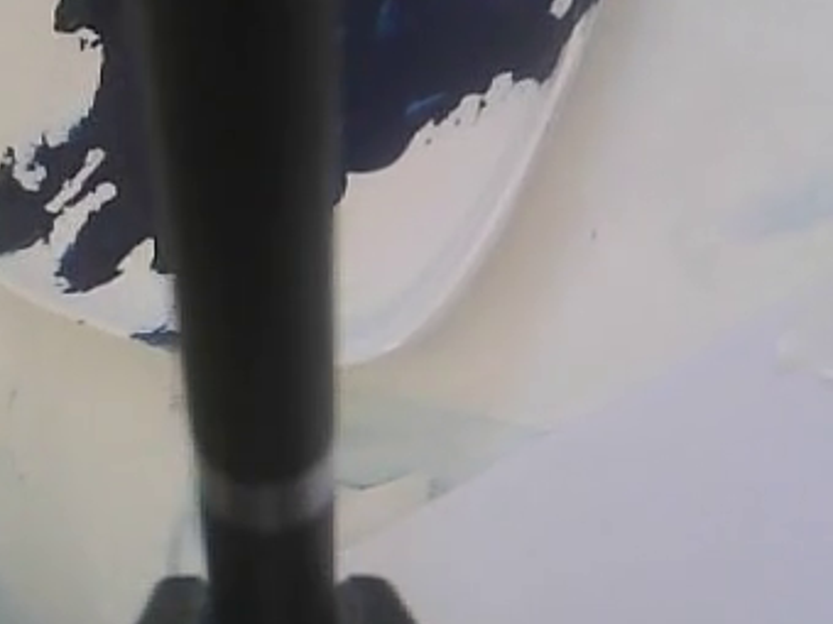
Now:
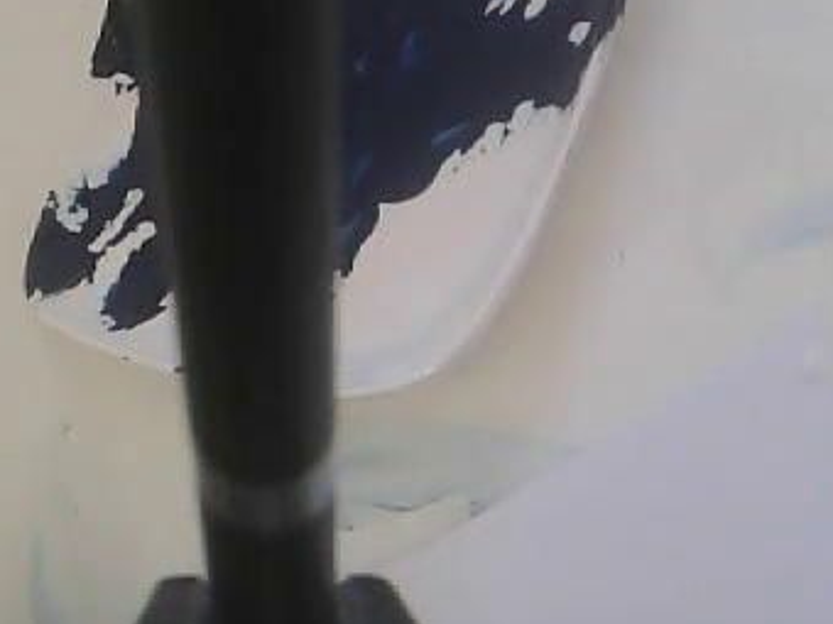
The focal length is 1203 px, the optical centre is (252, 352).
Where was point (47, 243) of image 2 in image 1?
[2, 201]
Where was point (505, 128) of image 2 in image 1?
[482, 100]
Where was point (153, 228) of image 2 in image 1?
[113, 190]
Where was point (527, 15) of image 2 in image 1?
out of view
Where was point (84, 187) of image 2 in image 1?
[43, 144]
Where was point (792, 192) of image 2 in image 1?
[773, 176]
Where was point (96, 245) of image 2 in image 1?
[54, 205]
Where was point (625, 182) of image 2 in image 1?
[603, 160]
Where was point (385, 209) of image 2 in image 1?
[353, 178]
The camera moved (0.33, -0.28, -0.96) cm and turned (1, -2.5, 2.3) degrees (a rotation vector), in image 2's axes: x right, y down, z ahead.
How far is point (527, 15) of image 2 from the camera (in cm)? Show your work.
In image 1: out of view, so can't triangulate
Depth by eye ≈ 32.9 cm
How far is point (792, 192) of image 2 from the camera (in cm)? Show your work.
In image 1: (773, 176)
Lens distortion: small
Corrected for the turn = (773, 176) rotated by (-1, 2.5, -2.3) degrees = (828, 172)
Shift in x = 828 - 792 = 36 px
Pixels from centre = 828 - 252 = 576 px
Depth = (focal length * move right - pixels from centre * move ahead) / shift = (1203 * 0.33 - 576 * (-0.96)) / 36 = (396.99 - (-552.96)) / 36 = 949.95 / 36 = 26.4 cm
